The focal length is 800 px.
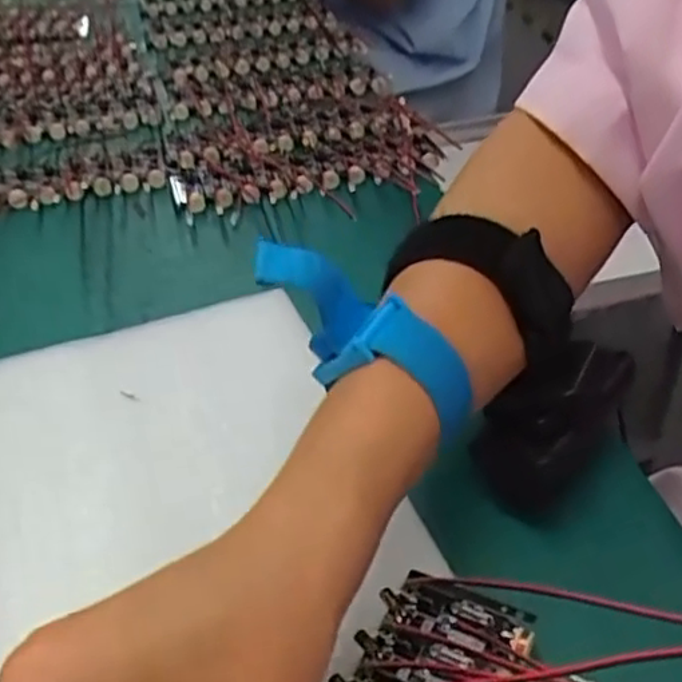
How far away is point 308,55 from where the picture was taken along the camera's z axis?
2.110 feet

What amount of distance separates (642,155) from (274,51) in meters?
0.454

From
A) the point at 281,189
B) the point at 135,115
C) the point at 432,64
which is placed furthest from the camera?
the point at 432,64

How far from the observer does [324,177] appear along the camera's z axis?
1.584 feet

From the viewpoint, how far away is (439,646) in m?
0.229

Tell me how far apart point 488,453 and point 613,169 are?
0.349 ft

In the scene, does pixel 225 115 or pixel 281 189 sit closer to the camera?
pixel 281 189

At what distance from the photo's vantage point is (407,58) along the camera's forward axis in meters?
1.094

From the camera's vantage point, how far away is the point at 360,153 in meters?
0.502

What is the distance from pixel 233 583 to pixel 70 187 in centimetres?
35.4

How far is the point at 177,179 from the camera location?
0.486 m

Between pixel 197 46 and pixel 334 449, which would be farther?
pixel 197 46

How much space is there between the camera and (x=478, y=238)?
0.854 feet

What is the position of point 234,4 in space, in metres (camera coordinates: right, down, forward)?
(-0.098, -0.311, 0.757)

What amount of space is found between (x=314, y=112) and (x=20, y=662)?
443mm

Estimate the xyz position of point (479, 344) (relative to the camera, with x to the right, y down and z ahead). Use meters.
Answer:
(0.043, 0.001, 0.249)

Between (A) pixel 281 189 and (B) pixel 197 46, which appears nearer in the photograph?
(A) pixel 281 189

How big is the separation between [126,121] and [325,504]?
0.431 meters

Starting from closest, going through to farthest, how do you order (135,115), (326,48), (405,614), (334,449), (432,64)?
(334,449) < (405,614) < (135,115) < (326,48) < (432,64)

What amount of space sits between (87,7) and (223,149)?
1.136 feet

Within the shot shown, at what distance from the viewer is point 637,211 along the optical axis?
0.924ft

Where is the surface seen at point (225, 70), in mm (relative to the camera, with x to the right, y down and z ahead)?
(-87, -204, 613)

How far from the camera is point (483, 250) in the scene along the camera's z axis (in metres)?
0.257
